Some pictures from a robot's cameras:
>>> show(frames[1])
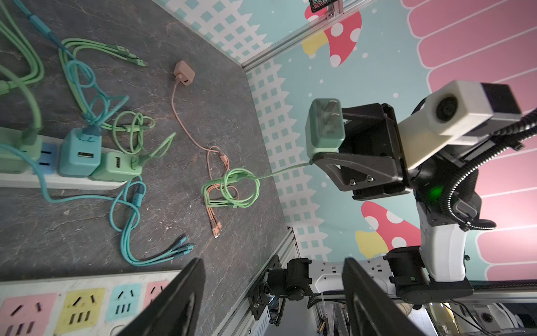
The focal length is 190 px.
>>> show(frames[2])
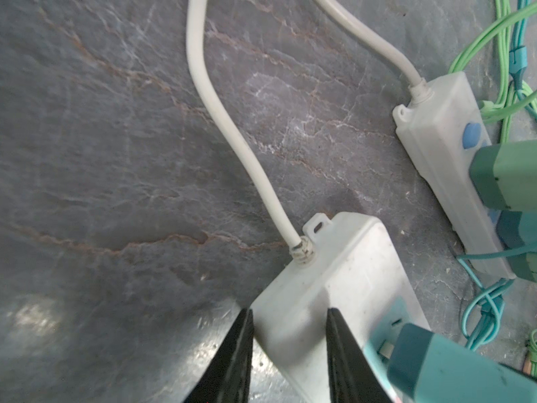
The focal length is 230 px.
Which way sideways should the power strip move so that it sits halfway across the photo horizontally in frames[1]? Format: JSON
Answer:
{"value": "right"}
